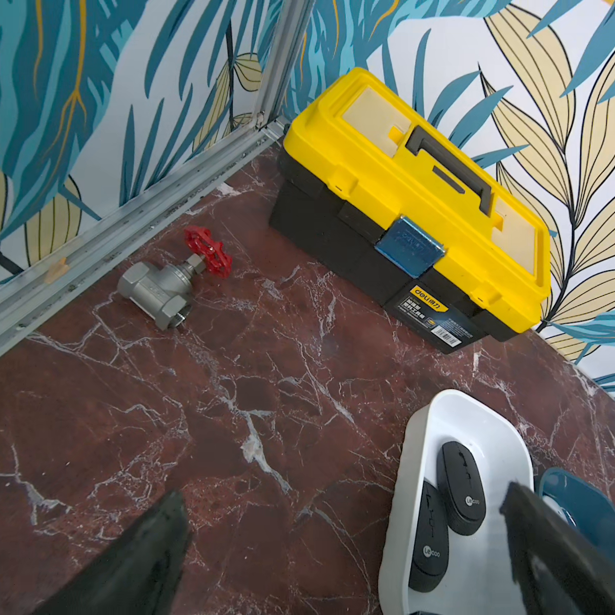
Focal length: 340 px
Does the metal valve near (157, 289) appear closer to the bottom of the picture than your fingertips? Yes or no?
no
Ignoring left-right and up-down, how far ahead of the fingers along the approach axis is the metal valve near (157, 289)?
24.9cm
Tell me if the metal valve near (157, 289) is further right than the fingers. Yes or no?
no
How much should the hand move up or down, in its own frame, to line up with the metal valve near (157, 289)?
down by 5.2cm
